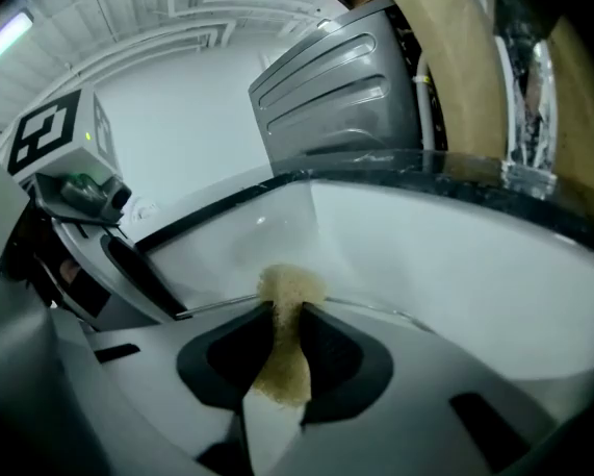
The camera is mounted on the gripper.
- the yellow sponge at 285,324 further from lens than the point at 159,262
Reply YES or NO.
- NO
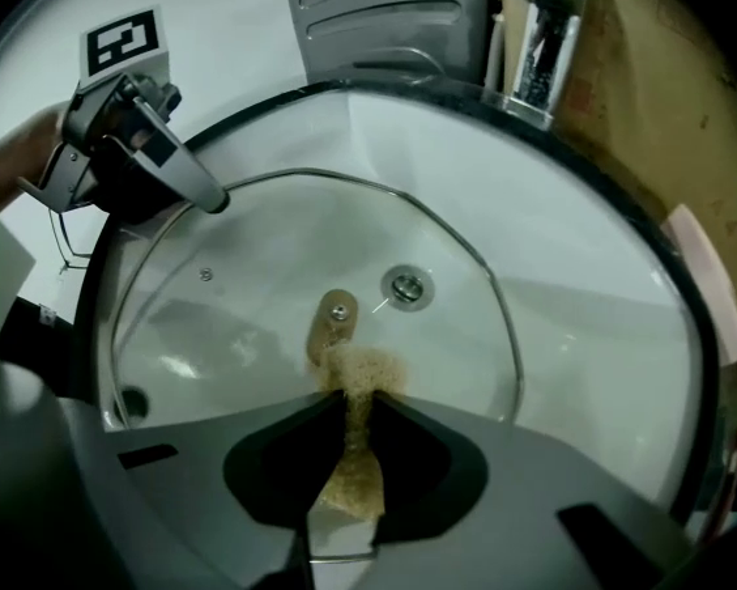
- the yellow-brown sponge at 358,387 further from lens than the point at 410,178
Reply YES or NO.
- NO
